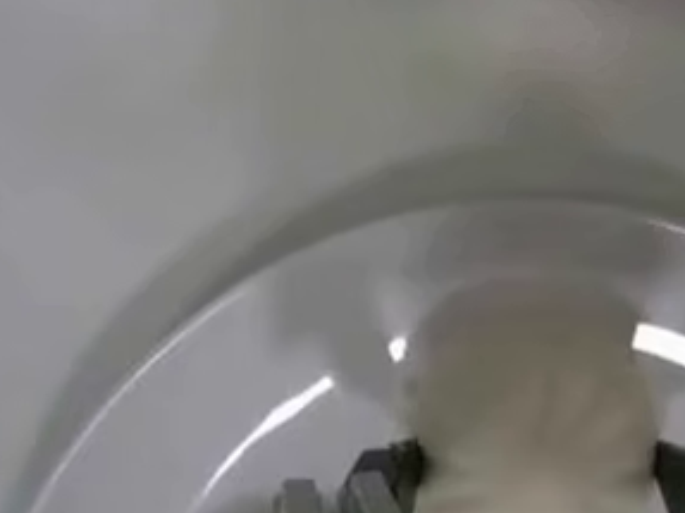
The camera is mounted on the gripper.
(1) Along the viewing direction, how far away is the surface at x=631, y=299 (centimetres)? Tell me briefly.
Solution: Roughly 22.8 cm from the viewpoint.
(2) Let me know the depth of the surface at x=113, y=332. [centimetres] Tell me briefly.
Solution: About 25.8 cm.
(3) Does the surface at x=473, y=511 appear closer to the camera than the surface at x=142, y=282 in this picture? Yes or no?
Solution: Yes
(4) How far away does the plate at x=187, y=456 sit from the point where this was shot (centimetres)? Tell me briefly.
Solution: The depth is 23.5 cm.
